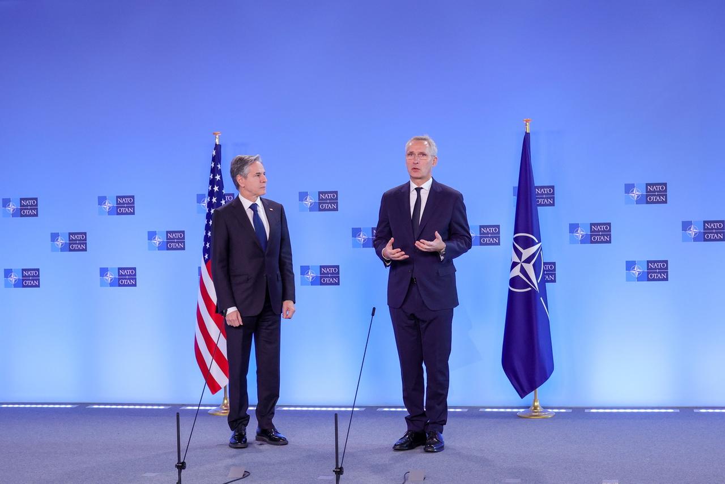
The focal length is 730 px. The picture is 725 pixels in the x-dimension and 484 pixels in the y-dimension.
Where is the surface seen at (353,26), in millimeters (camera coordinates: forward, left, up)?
(5414, 70, 1609)

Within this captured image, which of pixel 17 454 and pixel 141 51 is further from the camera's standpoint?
pixel 141 51

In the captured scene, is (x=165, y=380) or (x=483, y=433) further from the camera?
(x=165, y=380)

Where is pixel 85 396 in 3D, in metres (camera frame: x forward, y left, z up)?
(5.73, 2.19, -1.22)

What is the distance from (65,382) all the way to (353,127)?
9.99ft

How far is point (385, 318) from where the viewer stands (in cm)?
535

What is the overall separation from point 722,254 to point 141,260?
14.0ft

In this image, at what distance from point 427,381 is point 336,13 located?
2919 millimetres

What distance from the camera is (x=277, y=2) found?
550 cm

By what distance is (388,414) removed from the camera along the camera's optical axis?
509cm

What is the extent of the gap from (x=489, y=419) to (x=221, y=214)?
2228mm

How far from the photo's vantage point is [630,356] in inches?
201

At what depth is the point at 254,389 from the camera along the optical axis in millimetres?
5500

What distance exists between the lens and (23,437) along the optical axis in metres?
4.64

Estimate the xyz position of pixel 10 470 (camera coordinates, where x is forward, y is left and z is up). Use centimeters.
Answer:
(387, 188, -122)

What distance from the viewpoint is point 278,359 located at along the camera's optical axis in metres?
4.40

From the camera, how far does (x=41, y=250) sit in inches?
227

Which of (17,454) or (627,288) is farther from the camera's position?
(627,288)

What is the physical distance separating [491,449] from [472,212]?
1.83m

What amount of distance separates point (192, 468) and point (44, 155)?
10.5ft

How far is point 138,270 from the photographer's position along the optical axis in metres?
5.65
